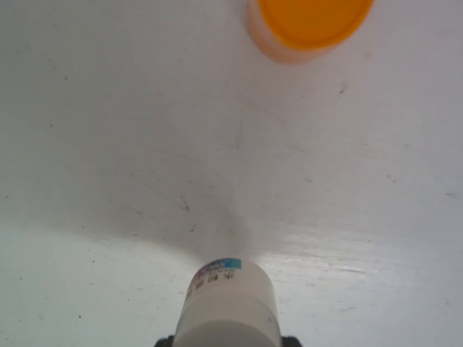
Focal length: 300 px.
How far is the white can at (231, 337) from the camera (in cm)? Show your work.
True size: about 2.8 cm
Endpoints: (172, 343), (279, 333)
Apparent size = sqrt((279 - 172)^2 + (343 - 333)^2) = 107 px
Distance = focal length * true size / apparent size = 300 * 2.8 / 107 = 7.9 cm
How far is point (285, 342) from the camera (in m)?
0.088
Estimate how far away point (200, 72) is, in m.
0.114
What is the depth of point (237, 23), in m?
0.109
